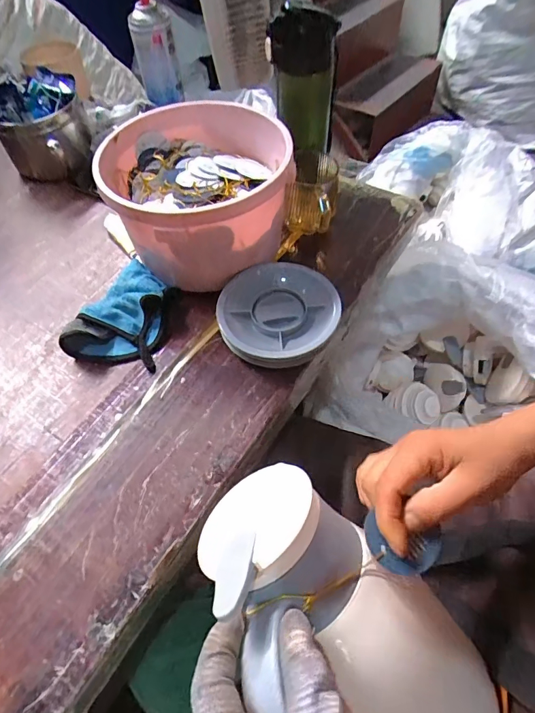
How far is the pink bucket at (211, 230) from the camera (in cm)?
53.9
